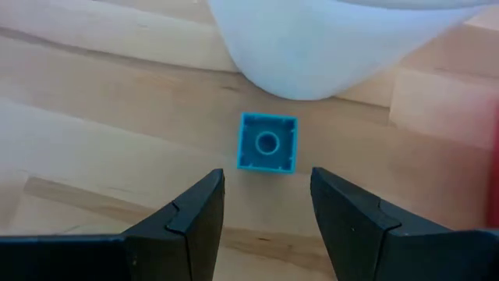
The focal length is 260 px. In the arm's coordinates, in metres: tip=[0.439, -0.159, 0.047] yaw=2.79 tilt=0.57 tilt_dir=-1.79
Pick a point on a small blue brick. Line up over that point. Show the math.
Small blue brick: at (266, 144)
Spot straight below the gripper: (272, 185)
Error right in the image: about -0.003 m
Error up in the image: about 0.023 m
Image right, in the arm's axes = (cos(yaw), sin(yaw)) = (cos(2.79), sin(2.79)) = (-0.939, 0.344)
Image up, in the arm's axes = (-sin(yaw), cos(yaw)) = (-0.344, -0.939)
Move = error right * image right + error up * image up = -0.003 * (-0.939, 0.344) + 0.023 * (-0.344, -0.939) = (-0.005, -0.023) m
Target = tip + move = (0.439, -0.159) + (-0.005, -0.023) = (0.434, -0.182) m
Distance to move = sqrt((-0.005)^2 + (-0.023)^2) = 0.024 m
Lined up before the move (within 0.02 m)? 0.024 >= 0.02, so no
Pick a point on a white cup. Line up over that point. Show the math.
White cup: at (342, 47)
Spot straight below the gripper: (272, 185)
Error right in the image: about 0.024 m
Error up in the image: about 0.045 m
Image right, in the arm's axes = (cos(yaw), sin(yaw)) = (cos(2.79), sin(2.79)) = (-0.939, 0.344)
Image up, in the arm's axes = (-sin(yaw), cos(yaw)) = (-0.344, -0.939)
Move = error right * image right + error up * image up = 0.024 * (-0.939, 0.344) + 0.045 * (-0.344, -0.939) = (-0.038, -0.034) m
Target = tip + move = (0.439, -0.159) + (-0.038, -0.034) = (0.401, -0.193) m
Distance to move = sqrt((-0.038)^2 + (-0.034)^2) = 0.051 m
Lined up before the move (within 0.02 m)? 0.051 >= 0.02, so no
